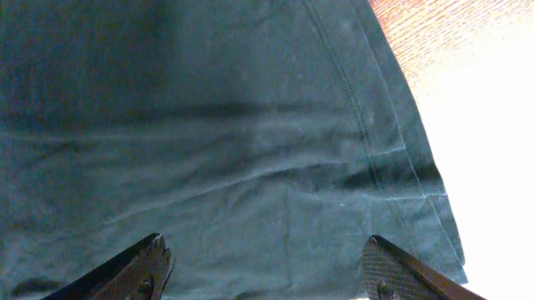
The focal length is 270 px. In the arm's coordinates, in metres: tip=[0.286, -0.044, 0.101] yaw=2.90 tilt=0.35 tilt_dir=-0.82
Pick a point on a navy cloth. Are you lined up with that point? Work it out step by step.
Navy cloth: at (212, 125)
Spot straight below the gripper: (309, 164)
Offset right in the image ≈ -0.075 m
Offset up in the image ≈ 0.025 m
Image right, in the arm's axes = (cos(yaw), sin(yaw)) = (cos(2.90), sin(2.90)) = (-0.971, 0.239)
Image up, in the arm's axes = (-sin(yaw), cos(yaw)) = (-0.239, -0.971)
Move = offset right × image right + offset up × image up = -0.075 × (-0.971, 0.239) + 0.025 × (-0.239, -0.971) = (0.067, -0.042) m
Target = tip + move = (0.286, -0.044) + (0.067, -0.042) = (0.353, -0.086) m
Length of the move = √(0.067² + (-0.042)²) = 0.079 m
Lined up (within 0.02 m)? 0.079 ≥ 0.02, so no
